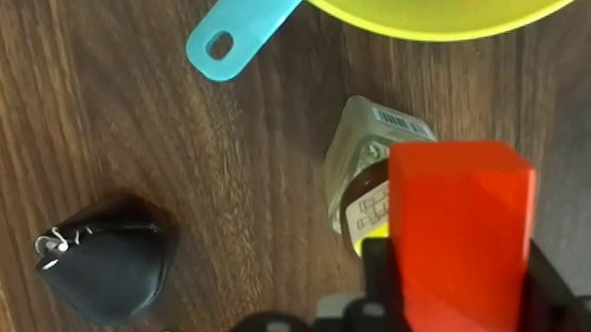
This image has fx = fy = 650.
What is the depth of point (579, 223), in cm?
35.6
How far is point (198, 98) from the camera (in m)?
0.32
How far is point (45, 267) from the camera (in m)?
0.29
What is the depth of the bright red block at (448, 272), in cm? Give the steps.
Real span: about 2.8 cm
Endpoints: (398, 271), (524, 274)
Span in the image = sqrt((524 - 398)^2 + (274 - 271)^2) = 126 px
Distance from the camera = focal length * real span / span in the image = 650 * 2.8 / 126 = 14.4 cm
